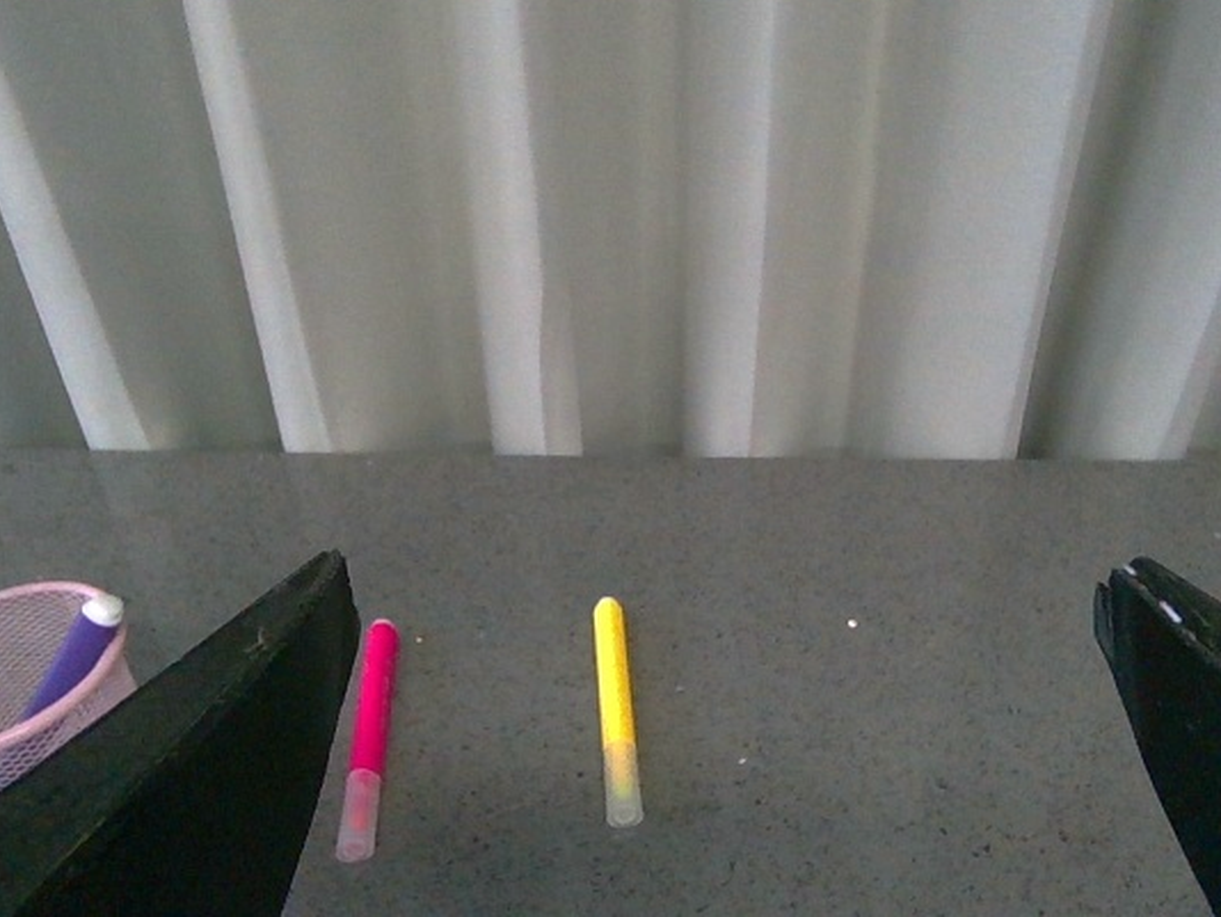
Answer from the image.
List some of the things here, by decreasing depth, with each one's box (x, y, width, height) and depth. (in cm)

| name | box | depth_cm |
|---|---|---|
| yellow marker | [592, 597, 51, 231] | 40.2 |
| pink marker | [336, 620, 64, 242] | 38.4 |
| purple marker | [21, 595, 102, 125] | 36.2 |

